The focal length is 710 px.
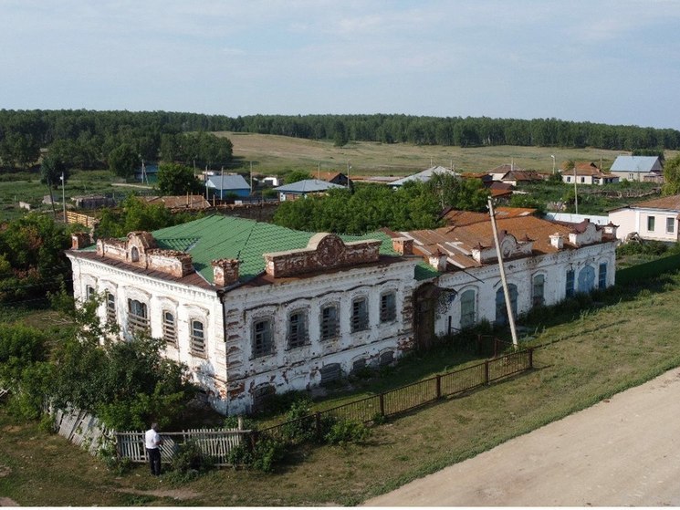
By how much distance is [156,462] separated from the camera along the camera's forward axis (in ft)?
48.5

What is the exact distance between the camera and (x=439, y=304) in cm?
2326

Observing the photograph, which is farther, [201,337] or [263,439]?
[201,337]

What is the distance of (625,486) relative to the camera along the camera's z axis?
45.2 ft

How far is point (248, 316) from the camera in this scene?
18.1 meters

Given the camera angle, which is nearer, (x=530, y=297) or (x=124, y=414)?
(x=124, y=414)

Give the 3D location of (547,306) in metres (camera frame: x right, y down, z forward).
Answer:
(8.08, 1.99, 27.65)

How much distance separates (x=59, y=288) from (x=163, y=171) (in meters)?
38.8

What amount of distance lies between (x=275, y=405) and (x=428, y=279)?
6.89m

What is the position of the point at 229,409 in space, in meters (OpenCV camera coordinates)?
(-2.80, 3.91, 18.00)

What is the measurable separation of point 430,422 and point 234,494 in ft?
18.7

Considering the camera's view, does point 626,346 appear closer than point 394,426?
No

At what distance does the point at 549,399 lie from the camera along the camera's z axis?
18.9 meters

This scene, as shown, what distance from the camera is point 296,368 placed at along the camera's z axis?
19.4 meters

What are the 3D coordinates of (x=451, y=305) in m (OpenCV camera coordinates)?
(3.75, 1.69, 23.90)

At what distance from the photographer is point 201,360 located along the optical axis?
61.0 feet

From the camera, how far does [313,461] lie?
15430 millimetres

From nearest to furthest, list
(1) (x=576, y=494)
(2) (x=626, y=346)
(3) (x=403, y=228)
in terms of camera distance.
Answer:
(1) (x=576, y=494), (2) (x=626, y=346), (3) (x=403, y=228)

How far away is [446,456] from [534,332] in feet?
36.3

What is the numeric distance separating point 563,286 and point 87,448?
19470 millimetres

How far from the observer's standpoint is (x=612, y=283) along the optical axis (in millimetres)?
31399

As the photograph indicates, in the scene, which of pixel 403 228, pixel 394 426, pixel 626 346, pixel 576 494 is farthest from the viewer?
pixel 403 228

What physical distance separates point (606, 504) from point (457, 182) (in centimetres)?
3792
